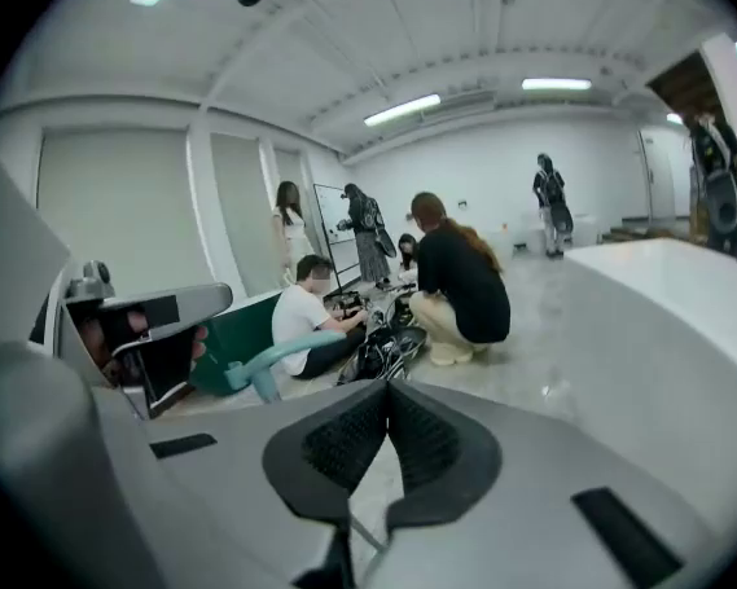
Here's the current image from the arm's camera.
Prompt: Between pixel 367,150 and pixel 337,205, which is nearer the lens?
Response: Pixel 337,205.

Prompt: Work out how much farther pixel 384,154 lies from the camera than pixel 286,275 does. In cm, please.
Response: 99 cm.

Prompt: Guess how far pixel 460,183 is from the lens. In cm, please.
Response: 326 cm.

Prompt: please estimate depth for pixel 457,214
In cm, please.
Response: 353 cm.

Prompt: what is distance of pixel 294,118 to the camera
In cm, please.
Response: 230 cm.

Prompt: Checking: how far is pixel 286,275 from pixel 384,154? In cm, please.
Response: 325 cm.

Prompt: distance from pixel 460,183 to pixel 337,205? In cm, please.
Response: 245 cm.

